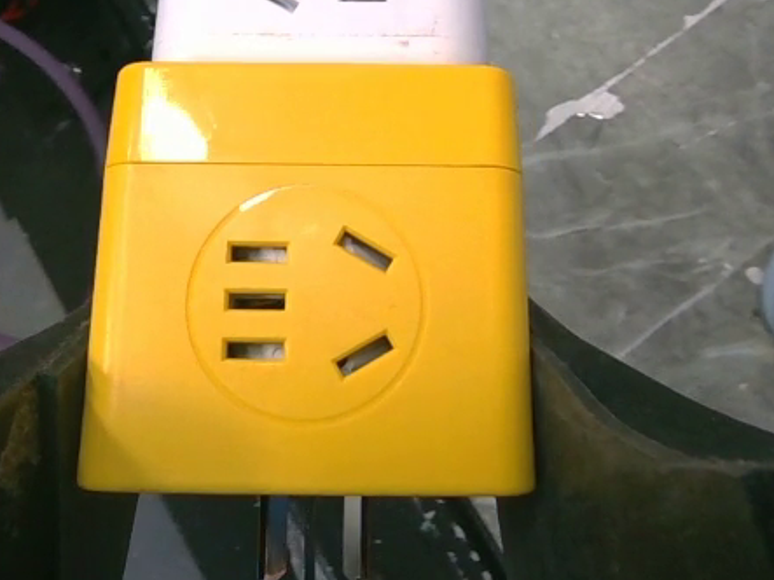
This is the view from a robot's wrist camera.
Prompt: In the real world, how wide is the yellow cube socket in centimetres? Digits only.
Response: 5.8

Prompt: From the camera, how far is the yellow cube socket in centimetres? Digits only.
Response: 10.0

